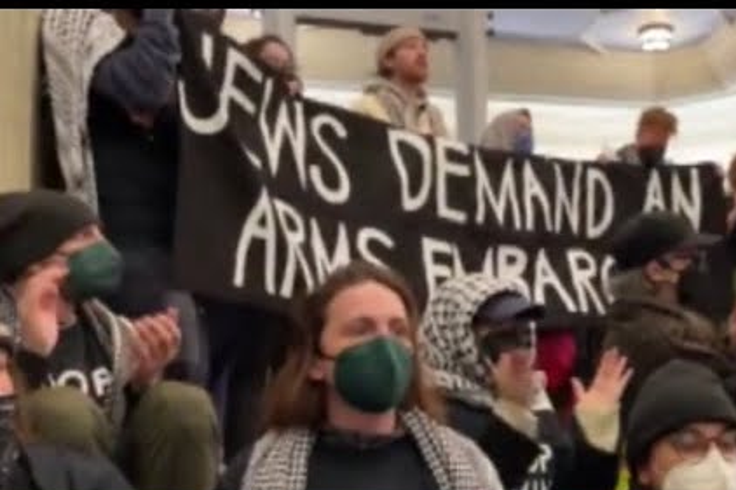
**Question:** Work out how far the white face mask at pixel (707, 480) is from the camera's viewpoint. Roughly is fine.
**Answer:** about 400 centimetres

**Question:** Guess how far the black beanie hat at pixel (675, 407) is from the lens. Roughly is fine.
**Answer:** about 414 centimetres

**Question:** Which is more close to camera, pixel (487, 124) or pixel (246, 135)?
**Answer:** pixel (246, 135)

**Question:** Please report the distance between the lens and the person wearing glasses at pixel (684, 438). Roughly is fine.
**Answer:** about 409 centimetres

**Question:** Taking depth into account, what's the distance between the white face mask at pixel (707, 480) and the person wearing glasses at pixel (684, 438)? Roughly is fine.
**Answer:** about 12 centimetres

